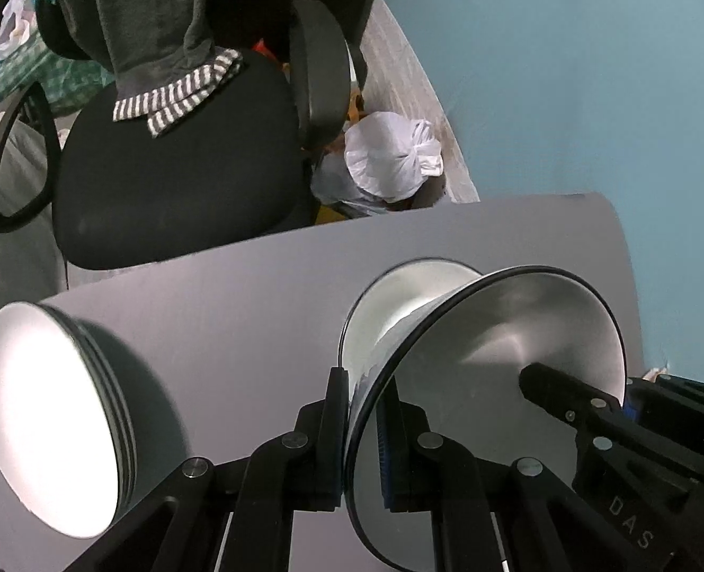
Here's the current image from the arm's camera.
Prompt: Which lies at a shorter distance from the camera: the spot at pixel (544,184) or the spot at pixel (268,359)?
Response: the spot at pixel (268,359)

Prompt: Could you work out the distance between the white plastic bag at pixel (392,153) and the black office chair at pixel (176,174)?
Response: 39.0 centimeters

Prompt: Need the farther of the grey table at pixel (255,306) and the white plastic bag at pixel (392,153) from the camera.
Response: the white plastic bag

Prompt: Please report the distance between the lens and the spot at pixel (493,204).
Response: 24.8 centimeters

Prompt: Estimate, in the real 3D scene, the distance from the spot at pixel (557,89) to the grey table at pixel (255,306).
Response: 42.8 centimeters

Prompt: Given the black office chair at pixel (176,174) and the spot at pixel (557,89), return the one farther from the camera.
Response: the black office chair at pixel (176,174)

